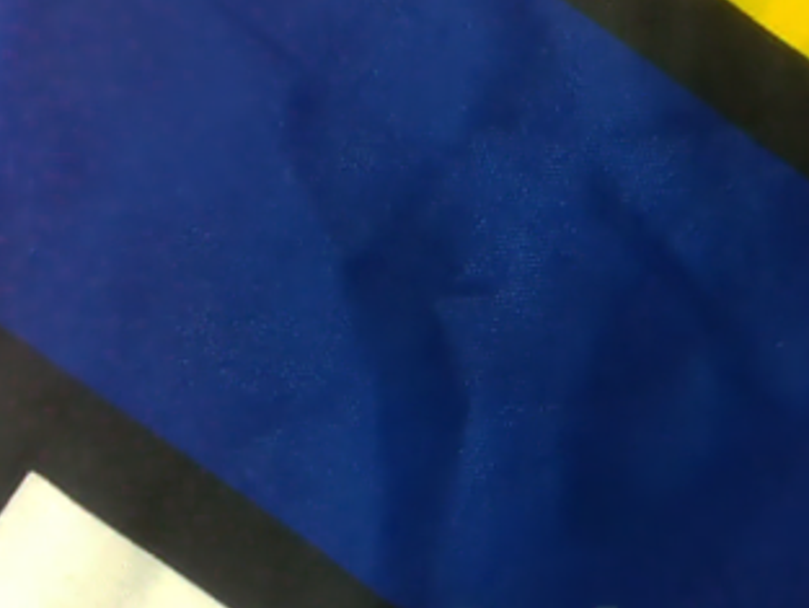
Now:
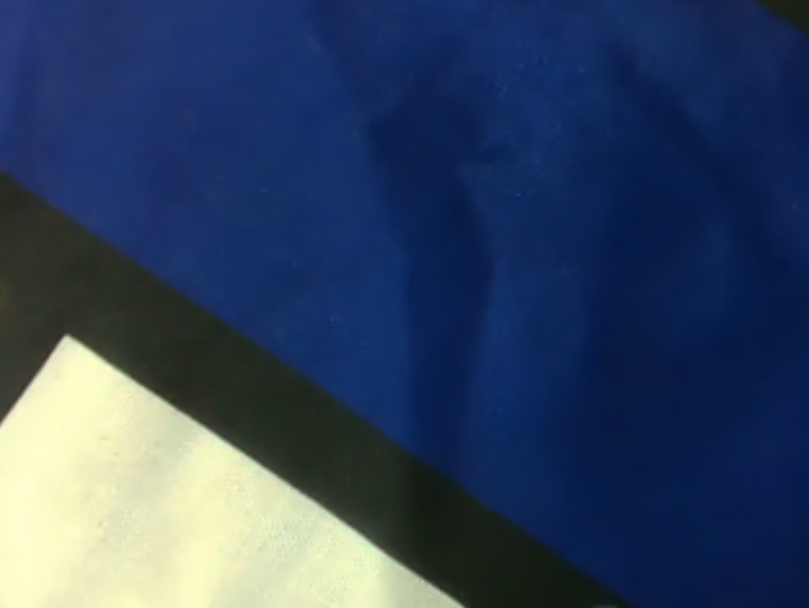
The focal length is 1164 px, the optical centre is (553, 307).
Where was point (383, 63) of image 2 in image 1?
[359, 194]
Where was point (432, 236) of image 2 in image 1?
[407, 373]
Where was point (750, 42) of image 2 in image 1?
[738, 175]
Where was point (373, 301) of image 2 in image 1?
[345, 439]
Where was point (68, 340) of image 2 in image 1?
[33, 476]
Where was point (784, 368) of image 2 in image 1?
[767, 512]
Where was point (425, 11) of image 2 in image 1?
[402, 141]
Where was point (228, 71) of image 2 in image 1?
[200, 202]
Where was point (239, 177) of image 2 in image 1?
[209, 311]
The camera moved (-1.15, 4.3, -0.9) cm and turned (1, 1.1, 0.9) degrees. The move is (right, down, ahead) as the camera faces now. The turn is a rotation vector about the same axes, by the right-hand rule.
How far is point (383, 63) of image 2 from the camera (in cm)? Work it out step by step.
Same point in image 1: (359, 194)
Lens distortion: small
Without the rotation = (359, 194) rotated by (-1, -1.1, -0.9) degrees = (335, 217)
Disparity in y = 217 - 63 = 154 px
Pixels from centre = 217 - 307 = -90 px
Depth = (focal length × move down - pixels from centre × move ahead) / disparity = (1164 × 4.3 - (-90) × (-0.9)) / 154 = (5005.2 - 81) / 154 = 4924.2 / 154 = 32.0 cm
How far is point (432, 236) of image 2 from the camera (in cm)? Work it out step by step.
Same point in image 1: (407, 373)
Lens distortion: small
Without the rotation = (407, 373) rotated by (-1, -1.1, -0.9) degrees = (385, 396)
Disparity in y = 396 - 236 = 160 px
Pixels from centre = 396 - 307 = 89 px
Depth = (focal length × move down - pixels from centre × move ahead) / disparity = (1164 × 4.3 - 89 × (-0.9)) / 160 = (5005.2 - (-80.1)) / 160 = 5085.3 / 160 = 31.8 cm
